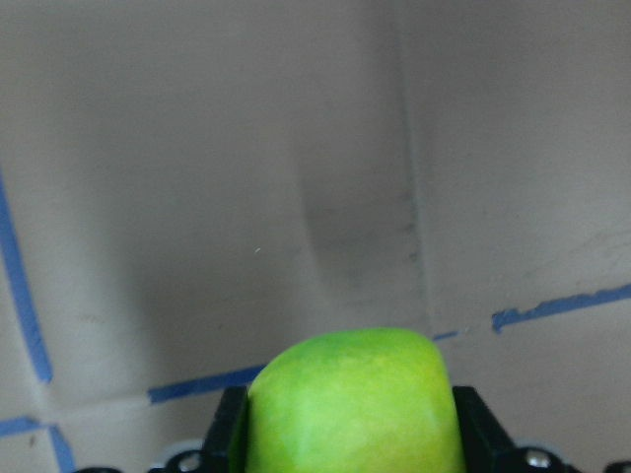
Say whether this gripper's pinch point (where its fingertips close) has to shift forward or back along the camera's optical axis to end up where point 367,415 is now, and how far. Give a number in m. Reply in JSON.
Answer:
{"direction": "back", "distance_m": 0.031}

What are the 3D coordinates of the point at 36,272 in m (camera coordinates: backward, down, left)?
(-0.264, 0.021, 0.164)

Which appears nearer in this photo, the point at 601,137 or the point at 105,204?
the point at 105,204

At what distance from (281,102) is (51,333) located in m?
0.192

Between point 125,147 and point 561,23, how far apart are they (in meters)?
0.274

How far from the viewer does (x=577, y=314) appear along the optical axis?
31.1 centimetres

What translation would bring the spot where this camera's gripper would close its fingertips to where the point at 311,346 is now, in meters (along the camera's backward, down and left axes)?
(0.000, -0.020, 0.015)

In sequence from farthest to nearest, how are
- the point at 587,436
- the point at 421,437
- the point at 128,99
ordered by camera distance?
the point at 587,436 → the point at 128,99 → the point at 421,437

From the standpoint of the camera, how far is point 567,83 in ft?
0.944

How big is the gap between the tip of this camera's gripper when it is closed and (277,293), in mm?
130

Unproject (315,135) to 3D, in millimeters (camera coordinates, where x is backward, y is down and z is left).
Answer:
(-272, -60, 3)

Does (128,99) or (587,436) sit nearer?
(128,99)

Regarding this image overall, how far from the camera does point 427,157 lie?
0.927ft

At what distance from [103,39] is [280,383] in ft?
0.708

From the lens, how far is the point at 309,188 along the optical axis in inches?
10.87

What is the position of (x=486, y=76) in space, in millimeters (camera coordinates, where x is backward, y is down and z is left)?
(-280, -98, -103)

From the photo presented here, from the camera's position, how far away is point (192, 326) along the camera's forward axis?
27.9 cm

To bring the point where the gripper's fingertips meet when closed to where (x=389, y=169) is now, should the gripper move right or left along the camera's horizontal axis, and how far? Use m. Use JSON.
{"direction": "right", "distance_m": 0.031}

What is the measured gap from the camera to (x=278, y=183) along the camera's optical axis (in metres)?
0.273

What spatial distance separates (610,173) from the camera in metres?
0.300

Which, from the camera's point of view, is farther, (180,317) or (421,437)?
(180,317)

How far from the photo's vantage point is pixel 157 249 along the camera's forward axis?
0.887ft

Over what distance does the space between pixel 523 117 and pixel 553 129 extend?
0.023 metres

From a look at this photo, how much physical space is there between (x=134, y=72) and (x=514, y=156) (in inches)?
9.19

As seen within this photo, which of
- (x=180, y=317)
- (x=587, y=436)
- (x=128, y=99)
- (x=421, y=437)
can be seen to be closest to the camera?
(x=421, y=437)

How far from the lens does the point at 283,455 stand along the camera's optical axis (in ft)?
0.426

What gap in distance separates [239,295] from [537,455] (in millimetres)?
201
